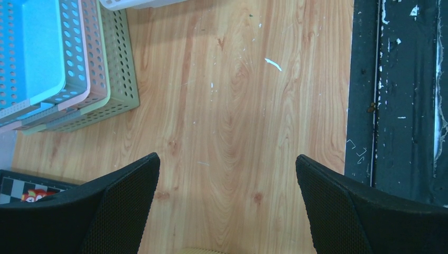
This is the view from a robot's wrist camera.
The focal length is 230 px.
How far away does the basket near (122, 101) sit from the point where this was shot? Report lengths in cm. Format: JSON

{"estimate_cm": 38.6}

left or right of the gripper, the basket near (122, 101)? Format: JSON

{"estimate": "left"}

